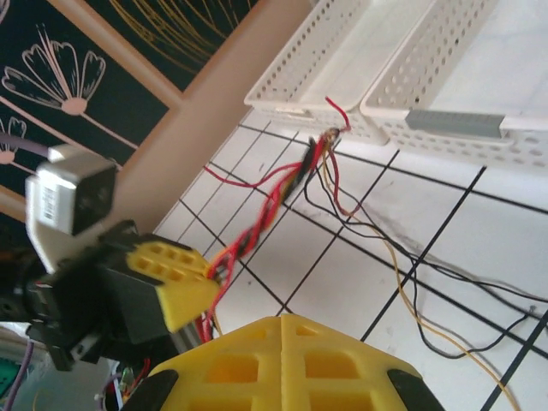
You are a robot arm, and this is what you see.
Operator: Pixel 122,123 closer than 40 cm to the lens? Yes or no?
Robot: No
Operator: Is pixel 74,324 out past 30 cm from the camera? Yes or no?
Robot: No
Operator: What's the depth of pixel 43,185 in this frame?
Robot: Roughly 18.6 cm from the viewpoint.
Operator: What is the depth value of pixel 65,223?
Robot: The depth is 19.3 cm.
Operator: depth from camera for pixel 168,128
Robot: Roughly 72.4 cm.
